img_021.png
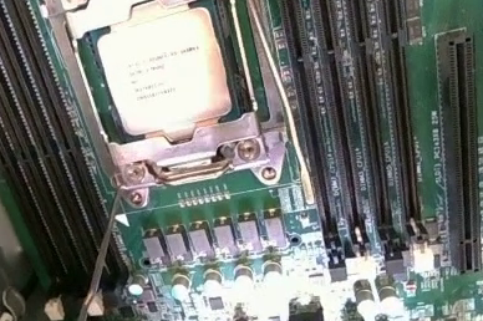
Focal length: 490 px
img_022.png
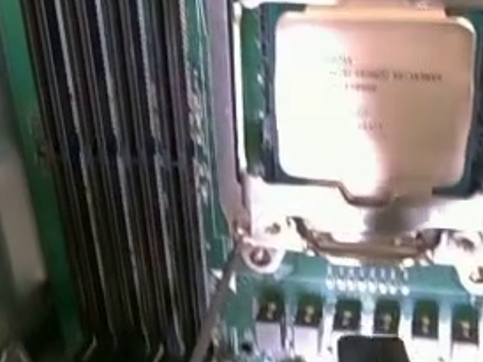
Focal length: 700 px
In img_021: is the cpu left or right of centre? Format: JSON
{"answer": "left"}

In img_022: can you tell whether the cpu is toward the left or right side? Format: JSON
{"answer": "right"}

